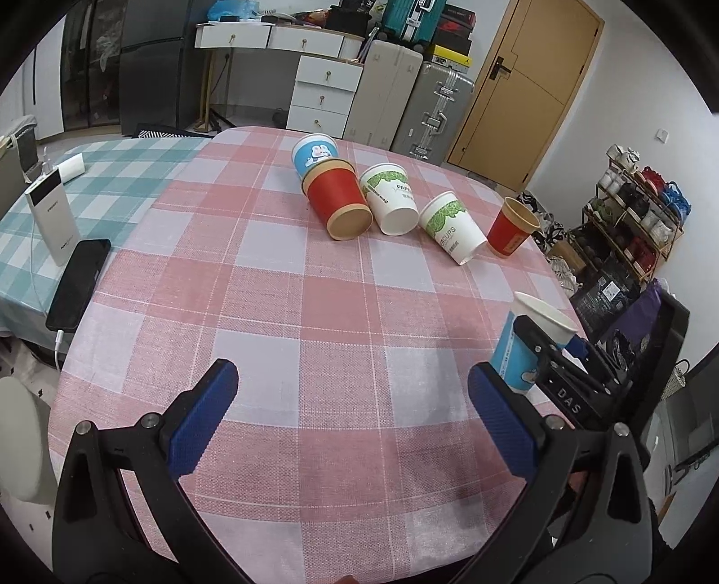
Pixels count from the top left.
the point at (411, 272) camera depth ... 337 mm
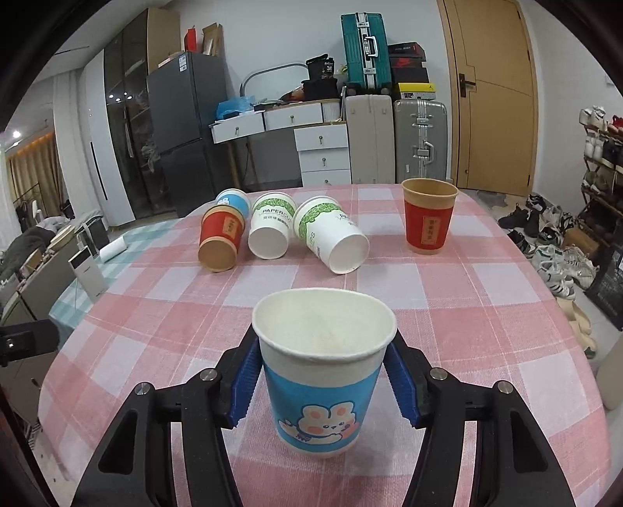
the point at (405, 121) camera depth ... 1364 mm
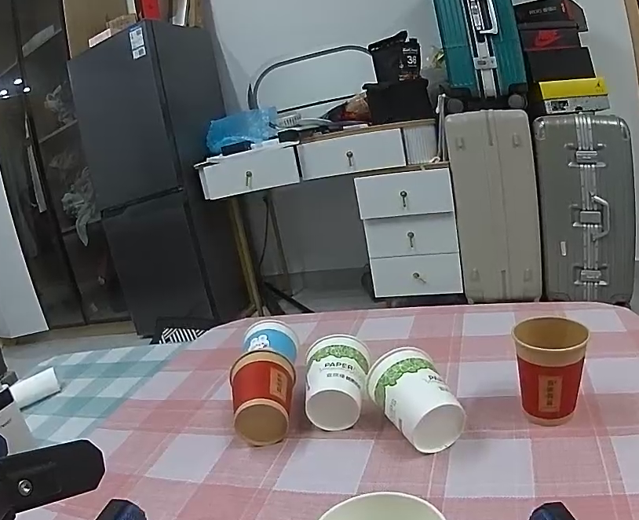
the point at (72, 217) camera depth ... 2917 mm
